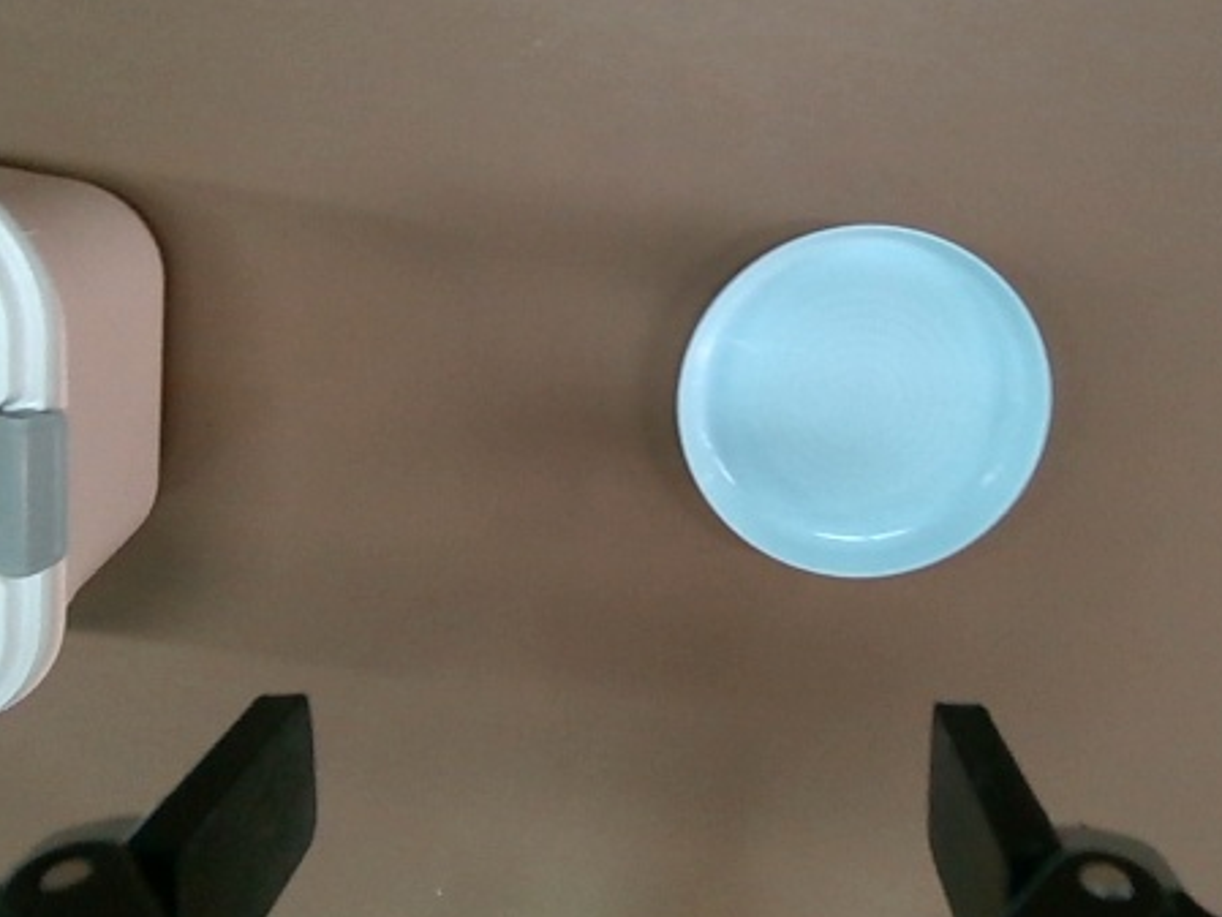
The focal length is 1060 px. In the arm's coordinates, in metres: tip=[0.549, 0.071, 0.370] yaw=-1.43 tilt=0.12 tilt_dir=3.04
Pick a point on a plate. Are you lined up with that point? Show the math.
Plate: at (866, 374)
Spot straight below the gripper: (692, 289)
Error right in the image ≈ 0.087 m
Error up in the image ≈ -0.044 m
Image right, in the arm's axes = (cos(yaw), sin(yaw)) = (cos(-1.43), sin(-1.43)) = (0.140, -0.990)
Image up, in the arm's axes = (-sin(yaw), cos(yaw)) = (0.990, 0.140)
Move = error right * image right + error up * image up = 0.087 * (0.140, -0.990) + (-0.044) * (0.990, 0.140) = (-0.031, -0.092) m
Target = tip + move = (0.549, 0.071) + (-0.031, -0.092) = (0.518, -0.021) m
Length of the move = sqrt((-0.031)^2 + (-0.092)^2) = 0.097 m
Lined up (within 0.02 m)? 0.097 >= 0.02, so no
